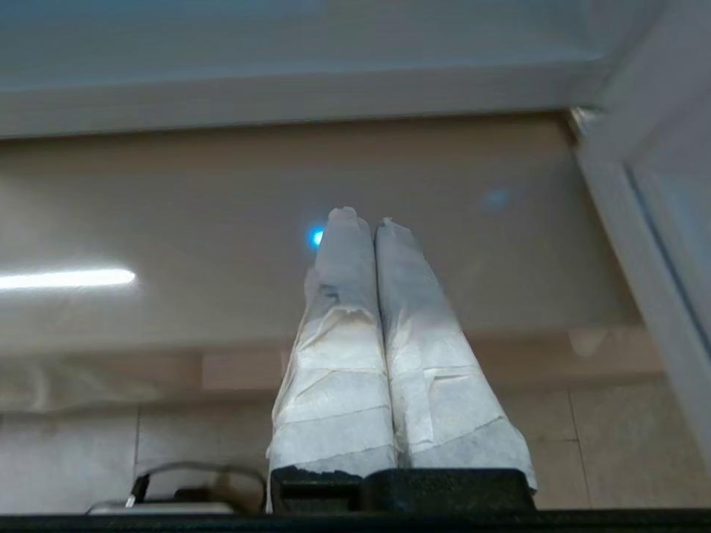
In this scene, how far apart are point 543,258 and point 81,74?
0.814ft

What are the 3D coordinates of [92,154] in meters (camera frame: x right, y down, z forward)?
(-0.151, -0.064, 0.268)

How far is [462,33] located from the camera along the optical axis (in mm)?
233

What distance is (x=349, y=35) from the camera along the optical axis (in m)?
0.232

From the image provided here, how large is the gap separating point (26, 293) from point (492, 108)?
0.266 meters

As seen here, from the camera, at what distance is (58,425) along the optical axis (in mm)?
1010

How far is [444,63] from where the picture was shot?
230 mm

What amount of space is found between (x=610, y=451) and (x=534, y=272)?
3.306 feet

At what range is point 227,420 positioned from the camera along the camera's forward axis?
3.298ft

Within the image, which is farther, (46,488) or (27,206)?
(46,488)

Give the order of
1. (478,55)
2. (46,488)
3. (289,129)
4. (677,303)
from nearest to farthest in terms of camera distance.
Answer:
1. (677,303)
2. (478,55)
3. (289,129)
4. (46,488)

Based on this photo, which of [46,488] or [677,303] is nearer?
[677,303]

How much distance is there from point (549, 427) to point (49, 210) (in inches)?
42.26

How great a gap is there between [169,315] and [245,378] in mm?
502

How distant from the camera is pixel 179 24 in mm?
234

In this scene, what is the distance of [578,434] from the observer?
1.071m

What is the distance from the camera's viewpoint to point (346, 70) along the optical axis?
9.03 inches

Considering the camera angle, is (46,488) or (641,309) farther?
(46,488)

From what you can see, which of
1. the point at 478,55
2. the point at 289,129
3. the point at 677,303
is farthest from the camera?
the point at 289,129

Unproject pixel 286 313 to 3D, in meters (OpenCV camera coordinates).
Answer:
(-0.036, 0.024, 0.245)

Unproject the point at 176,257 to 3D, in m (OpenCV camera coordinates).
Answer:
(-0.096, -0.005, 0.252)

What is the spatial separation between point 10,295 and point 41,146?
0.089 meters

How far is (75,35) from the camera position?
0.232m
